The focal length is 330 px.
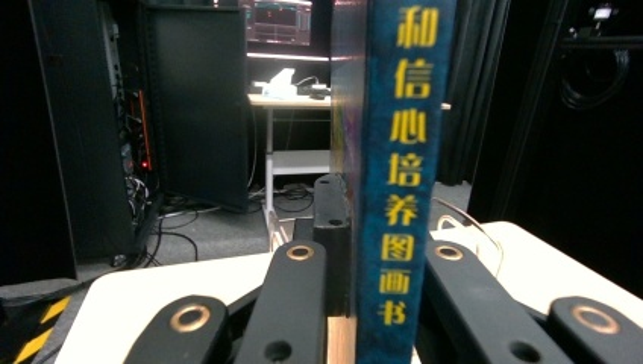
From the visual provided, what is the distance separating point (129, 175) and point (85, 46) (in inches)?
26.49

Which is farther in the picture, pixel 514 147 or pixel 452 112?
pixel 452 112

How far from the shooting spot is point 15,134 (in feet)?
3.203

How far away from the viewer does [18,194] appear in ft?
3.392

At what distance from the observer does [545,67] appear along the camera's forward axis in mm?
1333

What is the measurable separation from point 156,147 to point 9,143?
87.3cm

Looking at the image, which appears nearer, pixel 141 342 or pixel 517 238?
pixel 141 342

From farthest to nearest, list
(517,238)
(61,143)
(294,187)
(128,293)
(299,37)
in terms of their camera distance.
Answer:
1. (294,187)
2. (299,37)
3. (61,143)
4. (517,238)
5. (128,293)

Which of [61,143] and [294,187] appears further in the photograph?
[294,187]

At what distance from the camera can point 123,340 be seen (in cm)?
38.9

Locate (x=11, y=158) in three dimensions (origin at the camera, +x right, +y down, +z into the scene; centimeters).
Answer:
(-94.6, -7.4, 99.4)

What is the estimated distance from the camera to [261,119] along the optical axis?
6.282ft

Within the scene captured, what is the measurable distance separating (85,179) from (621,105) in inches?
80.35

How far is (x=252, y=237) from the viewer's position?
179.9 cm

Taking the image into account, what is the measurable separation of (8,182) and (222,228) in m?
0.976

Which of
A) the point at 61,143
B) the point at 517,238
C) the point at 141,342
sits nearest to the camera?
the point at 141,342

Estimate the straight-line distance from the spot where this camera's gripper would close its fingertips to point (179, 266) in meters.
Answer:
0.490

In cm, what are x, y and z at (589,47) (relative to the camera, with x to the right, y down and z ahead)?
(101.1, -51.2, 123.9)

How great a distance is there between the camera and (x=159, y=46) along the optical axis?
164.0cm

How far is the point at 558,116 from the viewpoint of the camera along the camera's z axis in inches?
54.83

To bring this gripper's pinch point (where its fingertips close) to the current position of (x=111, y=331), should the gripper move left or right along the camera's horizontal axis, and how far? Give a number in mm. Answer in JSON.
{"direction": "left", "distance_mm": 268}

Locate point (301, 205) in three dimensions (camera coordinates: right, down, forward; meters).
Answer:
(-0.140, 0.148, 2.161)

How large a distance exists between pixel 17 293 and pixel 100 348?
4.126 feet

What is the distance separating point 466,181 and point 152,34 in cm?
245.6

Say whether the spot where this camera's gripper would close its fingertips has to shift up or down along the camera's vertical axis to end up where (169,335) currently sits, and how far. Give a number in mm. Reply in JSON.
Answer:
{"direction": "down", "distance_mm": 18}

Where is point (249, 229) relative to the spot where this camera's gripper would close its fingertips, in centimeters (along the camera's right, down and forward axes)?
(-42.4, 25.9, 175.7)

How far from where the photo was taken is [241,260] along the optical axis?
21.55 inches
